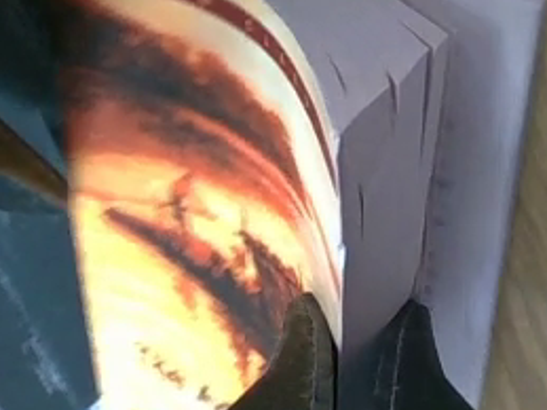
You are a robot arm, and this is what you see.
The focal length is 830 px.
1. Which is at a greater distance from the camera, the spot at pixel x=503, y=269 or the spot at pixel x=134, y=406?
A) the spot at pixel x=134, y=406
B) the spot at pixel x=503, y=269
A) the spot at pixel x=134, y=406
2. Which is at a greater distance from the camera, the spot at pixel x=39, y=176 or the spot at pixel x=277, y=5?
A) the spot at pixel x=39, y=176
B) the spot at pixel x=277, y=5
A) the spot at pixel x=39, y=176
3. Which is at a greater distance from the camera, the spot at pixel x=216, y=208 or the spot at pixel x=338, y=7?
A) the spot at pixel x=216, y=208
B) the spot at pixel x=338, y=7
A) the spot at pixel x=216, y=208
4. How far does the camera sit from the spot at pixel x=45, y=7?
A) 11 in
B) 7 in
B) 7 in
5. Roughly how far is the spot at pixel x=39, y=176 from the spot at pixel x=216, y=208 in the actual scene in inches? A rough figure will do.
2 in.
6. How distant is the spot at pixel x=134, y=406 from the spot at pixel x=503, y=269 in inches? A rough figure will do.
4 in.
